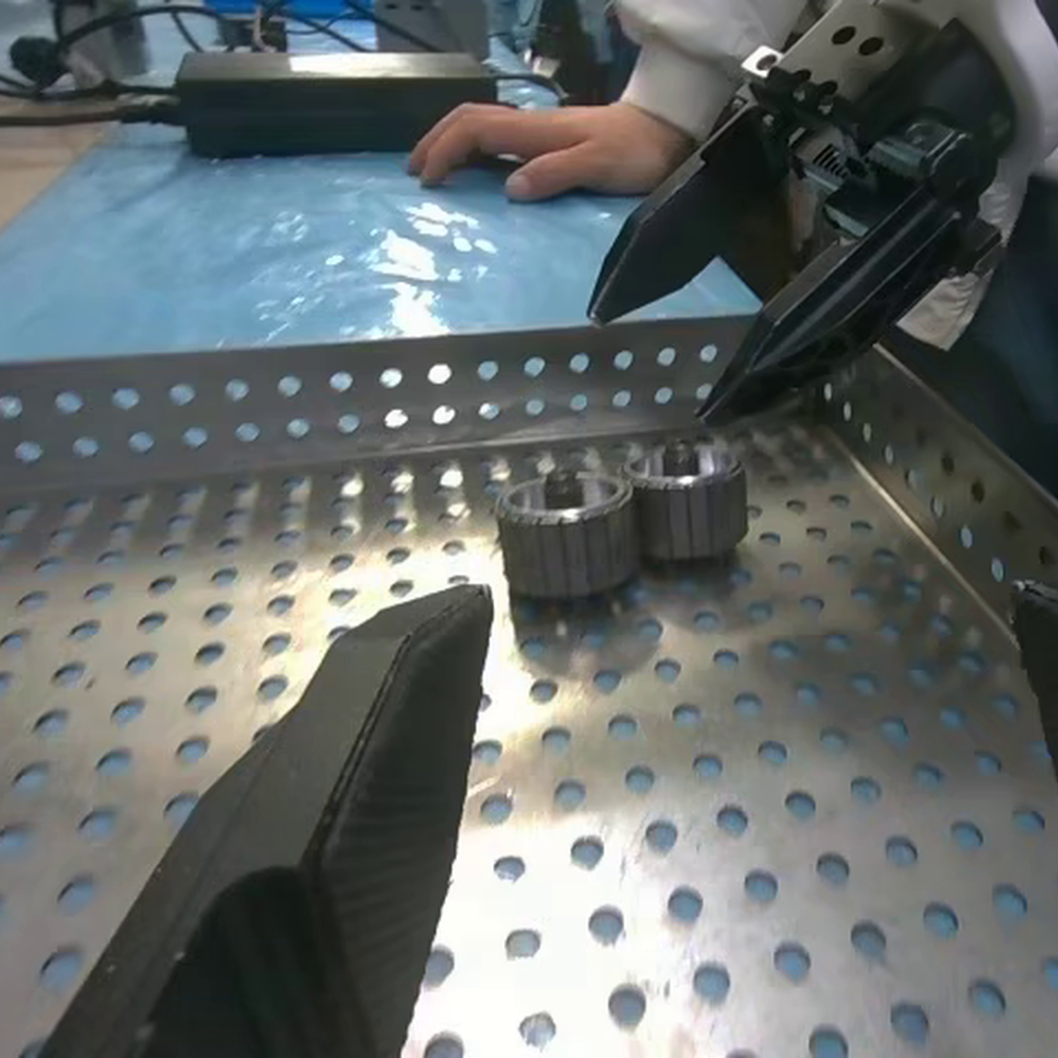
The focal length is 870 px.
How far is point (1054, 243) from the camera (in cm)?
46.9
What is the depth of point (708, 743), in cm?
19.0
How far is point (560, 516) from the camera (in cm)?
21.6
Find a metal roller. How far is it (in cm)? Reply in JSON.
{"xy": [565, 523], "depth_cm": 21.4}
